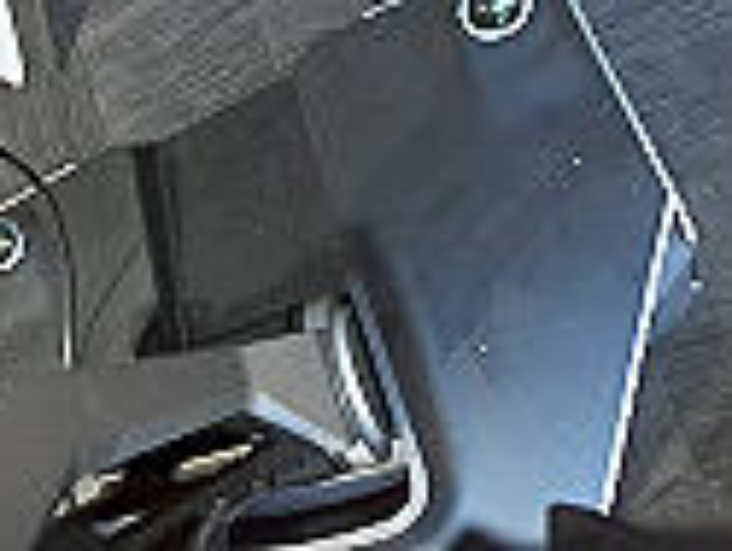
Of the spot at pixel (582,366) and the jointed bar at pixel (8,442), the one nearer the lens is the jointed bar at pixel (8,442).
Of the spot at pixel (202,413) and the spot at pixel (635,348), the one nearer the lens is the spot at pixel (202,413).
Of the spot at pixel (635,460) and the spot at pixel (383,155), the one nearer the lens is the spot at pixel (383,155).
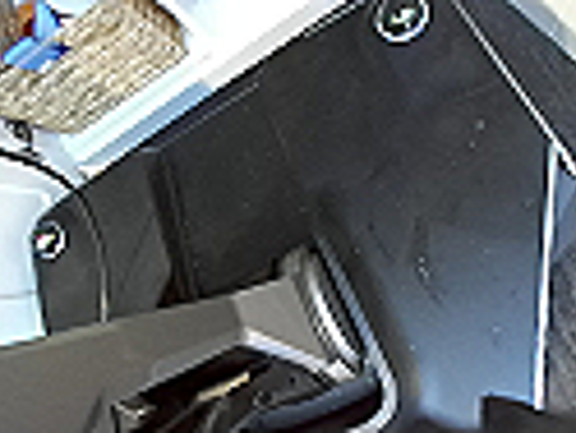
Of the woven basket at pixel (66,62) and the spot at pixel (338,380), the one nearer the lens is the spot at pixel (338,380).
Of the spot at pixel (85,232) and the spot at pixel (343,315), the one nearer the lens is the spot at pixel (343,315).
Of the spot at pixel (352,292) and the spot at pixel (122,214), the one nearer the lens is the spot at pixel (352,292).
